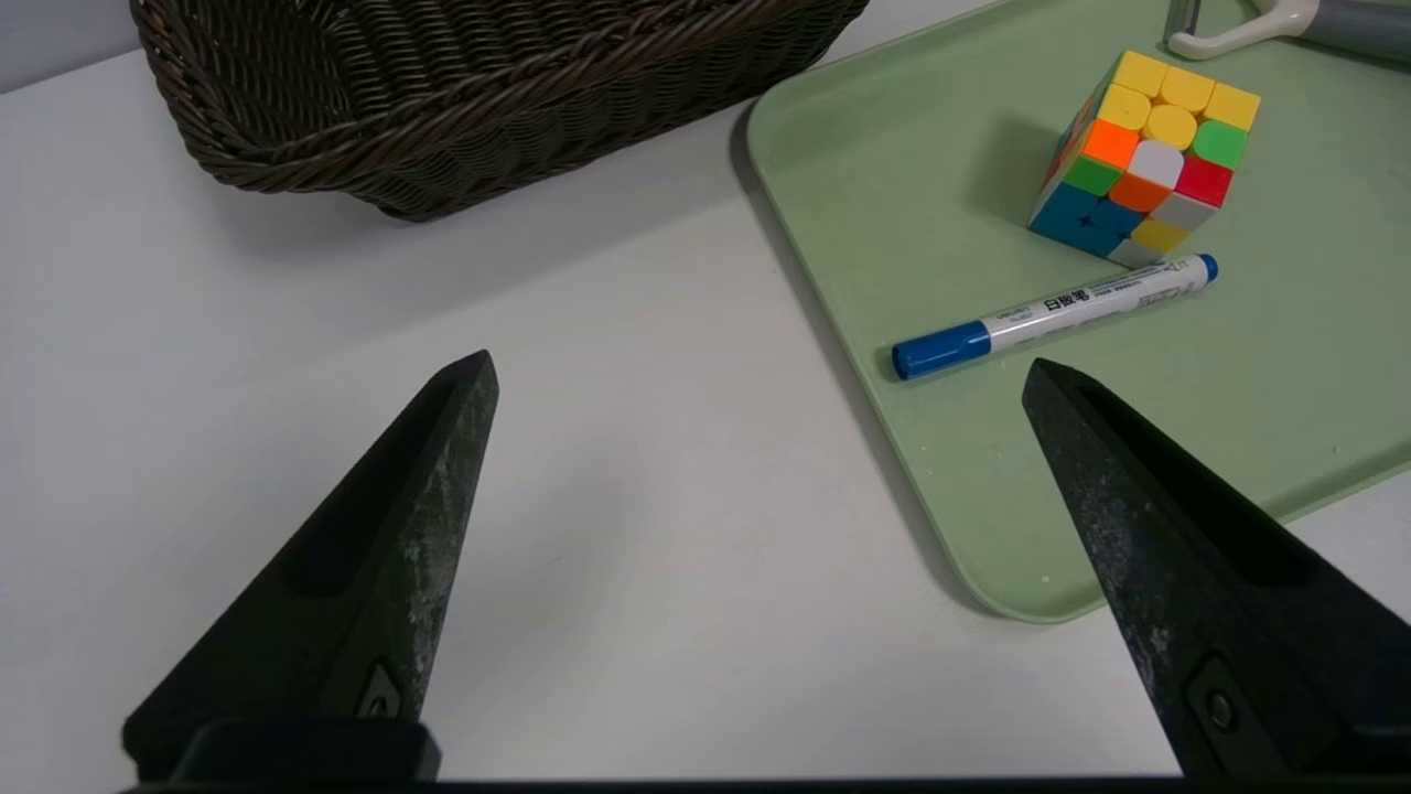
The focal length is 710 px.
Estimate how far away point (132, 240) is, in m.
0.348
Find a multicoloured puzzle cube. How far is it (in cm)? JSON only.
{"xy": [1143, 167], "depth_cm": 26.9}
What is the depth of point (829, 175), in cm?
33.8
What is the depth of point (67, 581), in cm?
30.2
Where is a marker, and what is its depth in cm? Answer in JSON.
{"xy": [1177, 277], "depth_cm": 29.8}
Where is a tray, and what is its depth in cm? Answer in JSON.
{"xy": [904, 139], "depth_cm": 34.2}
